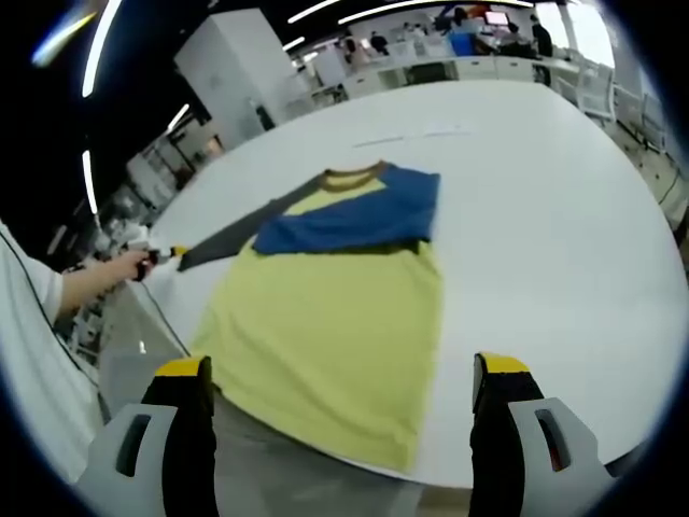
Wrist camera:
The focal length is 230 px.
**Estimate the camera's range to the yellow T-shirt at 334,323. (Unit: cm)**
About 24.6 cm.

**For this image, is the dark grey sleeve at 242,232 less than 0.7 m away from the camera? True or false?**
True.

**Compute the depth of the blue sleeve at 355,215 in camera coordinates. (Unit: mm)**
About 342 mm.

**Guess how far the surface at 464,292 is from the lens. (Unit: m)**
About 0.205 m.

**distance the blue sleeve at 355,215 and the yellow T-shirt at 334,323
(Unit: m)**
About 0.169 m.

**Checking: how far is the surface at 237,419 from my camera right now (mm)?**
About 225 mm.

